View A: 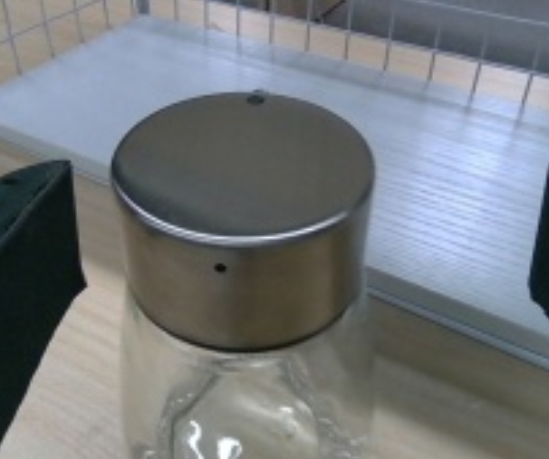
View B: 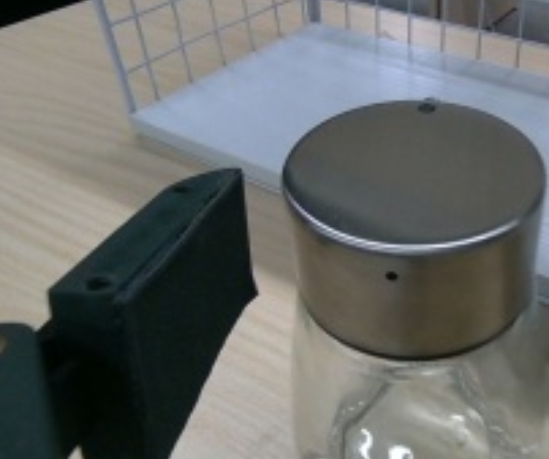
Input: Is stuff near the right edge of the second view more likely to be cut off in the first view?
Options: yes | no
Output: no
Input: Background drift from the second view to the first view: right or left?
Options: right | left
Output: left
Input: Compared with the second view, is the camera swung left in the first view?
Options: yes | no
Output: no
